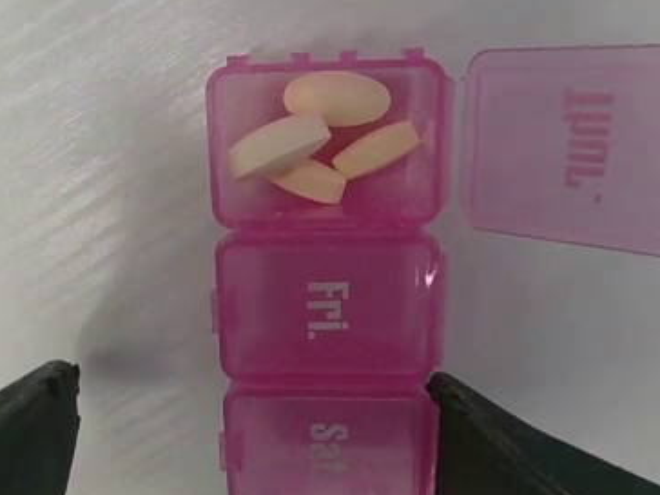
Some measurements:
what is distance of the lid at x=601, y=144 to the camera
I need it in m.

Approx. 0.102 metres.

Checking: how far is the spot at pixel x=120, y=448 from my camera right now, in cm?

Approx. 15.4 centimetres.

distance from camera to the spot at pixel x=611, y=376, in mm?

Approx. 151 millimetres.

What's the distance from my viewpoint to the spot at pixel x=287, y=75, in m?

Approx. 0.120 metres.

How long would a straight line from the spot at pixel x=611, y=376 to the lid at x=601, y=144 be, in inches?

Approx. 2.6 inches.

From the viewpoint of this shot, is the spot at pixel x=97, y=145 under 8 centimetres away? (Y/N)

N.

